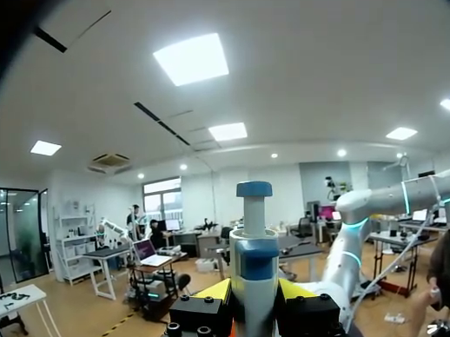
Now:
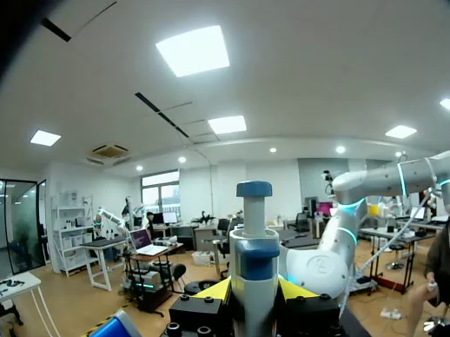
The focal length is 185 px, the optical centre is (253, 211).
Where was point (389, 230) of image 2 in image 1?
[392, 234]
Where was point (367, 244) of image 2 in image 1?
[370, 247]
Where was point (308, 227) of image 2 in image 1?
[311, 231]
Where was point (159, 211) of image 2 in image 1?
[161, 218]
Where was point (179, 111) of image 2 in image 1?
[179, 120]
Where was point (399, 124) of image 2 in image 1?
[399, 126]
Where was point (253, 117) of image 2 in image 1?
[253, 124]
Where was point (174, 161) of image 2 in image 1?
[175, 168]
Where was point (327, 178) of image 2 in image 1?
[329, 184]
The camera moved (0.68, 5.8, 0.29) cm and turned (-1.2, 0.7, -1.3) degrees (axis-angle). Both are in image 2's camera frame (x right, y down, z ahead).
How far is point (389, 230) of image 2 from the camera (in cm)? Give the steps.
In image 1: (392, 234)
Lens distortion: too large to triangulate
Estimated depth ≈ 200.5 cm
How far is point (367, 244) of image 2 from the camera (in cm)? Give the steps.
In image 1: (370, 247)
Lens distortion: too large to triangulate
Estimated depth ≈ 418.2 cm
